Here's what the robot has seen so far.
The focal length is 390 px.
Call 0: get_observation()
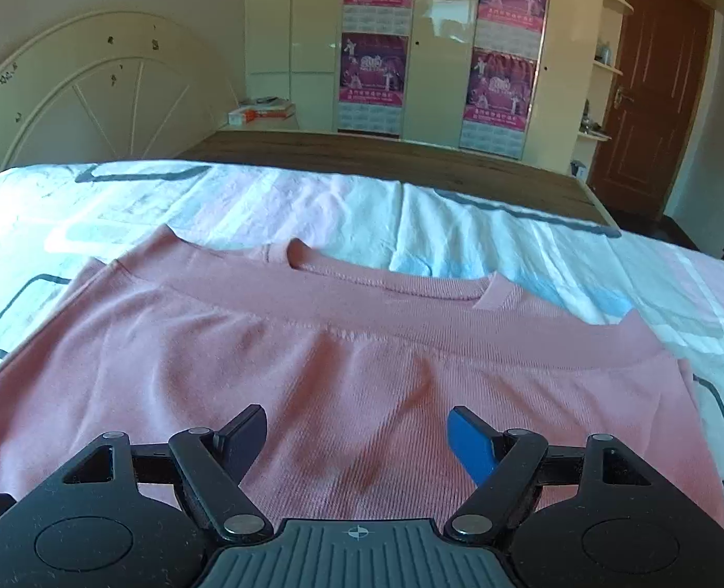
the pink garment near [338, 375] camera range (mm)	221
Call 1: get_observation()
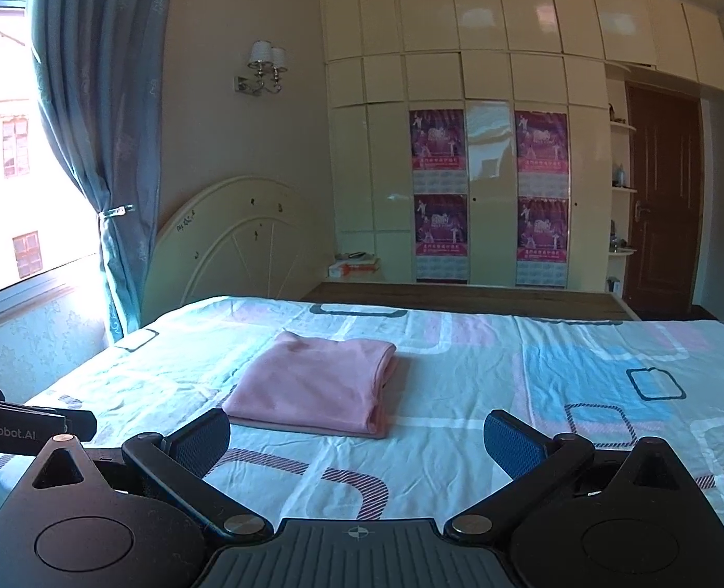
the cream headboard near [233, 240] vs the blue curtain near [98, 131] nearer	blue curtain
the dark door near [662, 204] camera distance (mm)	2660
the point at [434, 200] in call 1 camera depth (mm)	2795
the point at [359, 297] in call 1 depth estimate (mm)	2312
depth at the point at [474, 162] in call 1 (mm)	2631
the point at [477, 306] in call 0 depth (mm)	289
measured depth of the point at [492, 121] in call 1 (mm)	2499
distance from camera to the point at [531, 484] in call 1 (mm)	65
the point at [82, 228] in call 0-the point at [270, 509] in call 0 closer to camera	point at [270, 509] in call 0
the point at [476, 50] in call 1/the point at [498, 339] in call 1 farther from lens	point at [476, 50] in call 1
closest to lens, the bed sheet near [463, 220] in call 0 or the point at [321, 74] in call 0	bed sheet near [463, 220] in call 0
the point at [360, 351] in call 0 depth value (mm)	237
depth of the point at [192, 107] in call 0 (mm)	1669
